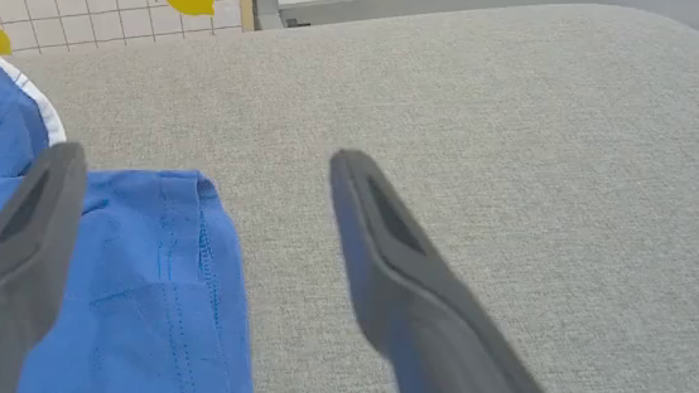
### Depth to the surface at [68, 25], please.
about 90.6 cm

### What's the difference between how far the surface at [165, 37] is and how far the surface at [245, 270] is from the camera?
about 64.4 cm

### Depth of the surface at [181, 214] from the viewer?
about 28.6 cm

### What is the distance between the camera and the surface at [348, 387]?
about 24.9 cm

